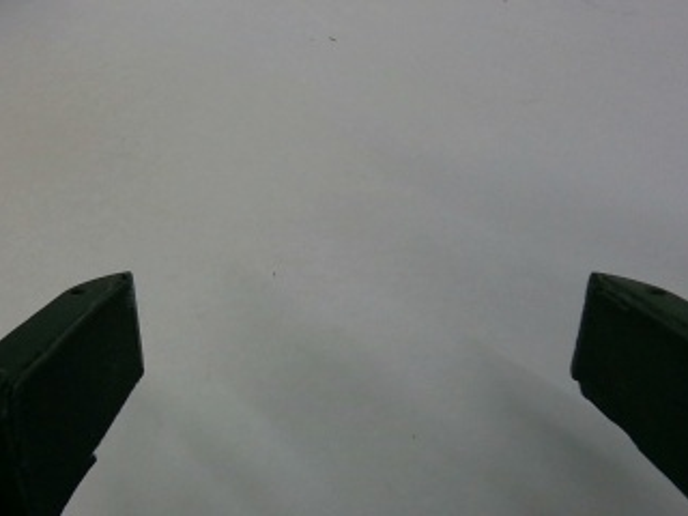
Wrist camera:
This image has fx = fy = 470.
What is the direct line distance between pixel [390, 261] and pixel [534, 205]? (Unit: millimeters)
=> 50 mm
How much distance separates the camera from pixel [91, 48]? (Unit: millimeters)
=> 219 mm
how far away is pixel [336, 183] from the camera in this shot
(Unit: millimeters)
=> 161 mm
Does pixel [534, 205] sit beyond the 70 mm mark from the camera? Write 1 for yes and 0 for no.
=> 1
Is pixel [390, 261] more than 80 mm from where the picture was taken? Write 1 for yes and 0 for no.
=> 1
